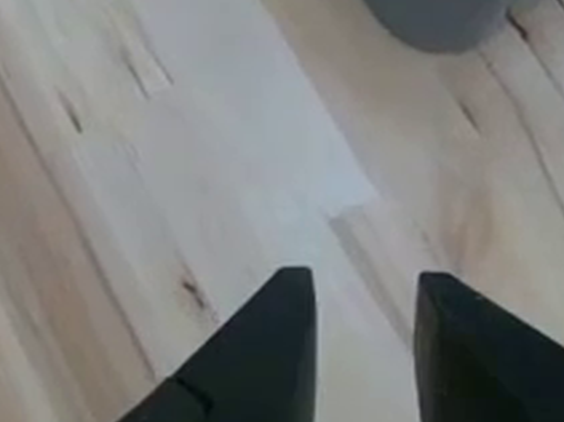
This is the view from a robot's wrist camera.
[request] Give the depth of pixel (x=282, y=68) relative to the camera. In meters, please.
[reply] Somewhere near 0.318 m.
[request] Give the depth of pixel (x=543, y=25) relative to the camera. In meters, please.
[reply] Somewhere near 0.326 m.
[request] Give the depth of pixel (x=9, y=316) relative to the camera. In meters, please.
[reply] Somewhere near 0.295 m.
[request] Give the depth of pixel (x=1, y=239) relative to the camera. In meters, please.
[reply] Somewhere near 0.300 m.
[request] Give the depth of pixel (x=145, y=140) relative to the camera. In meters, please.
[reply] Somewhere near 0.310 m.
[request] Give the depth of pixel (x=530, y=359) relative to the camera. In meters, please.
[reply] Somewhere near 0.080 m.
